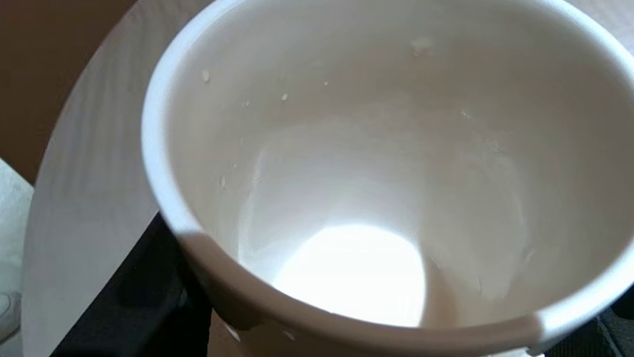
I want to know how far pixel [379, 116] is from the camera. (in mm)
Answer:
roughly 129 mm
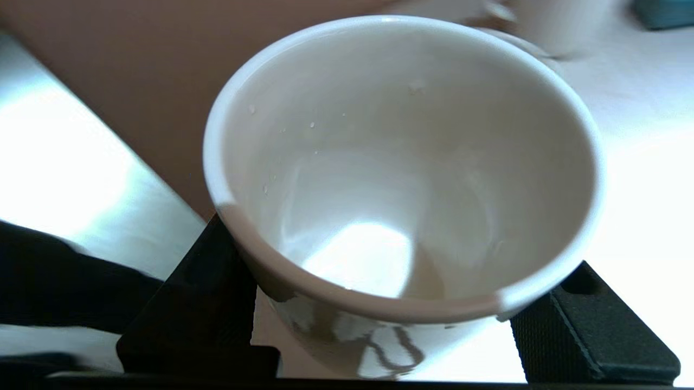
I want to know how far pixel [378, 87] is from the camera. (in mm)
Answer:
roughly 113 mm
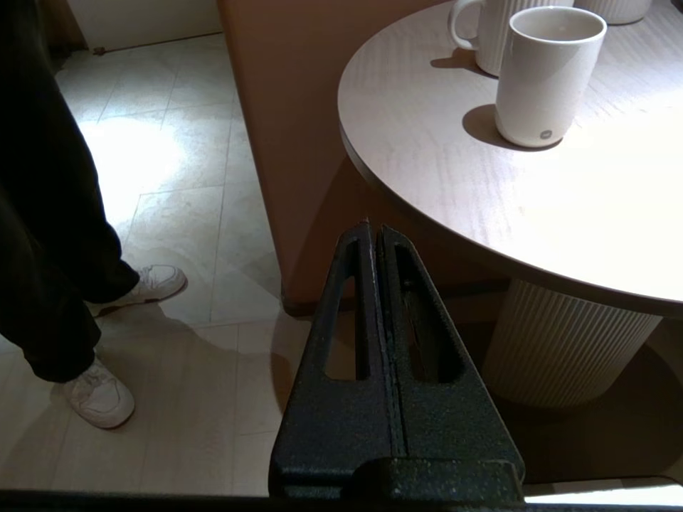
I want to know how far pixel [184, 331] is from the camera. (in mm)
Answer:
roughly 1200 mm
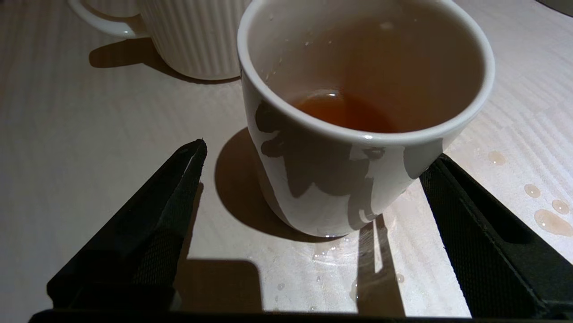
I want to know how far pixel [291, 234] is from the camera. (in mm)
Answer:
roughly 159 mm
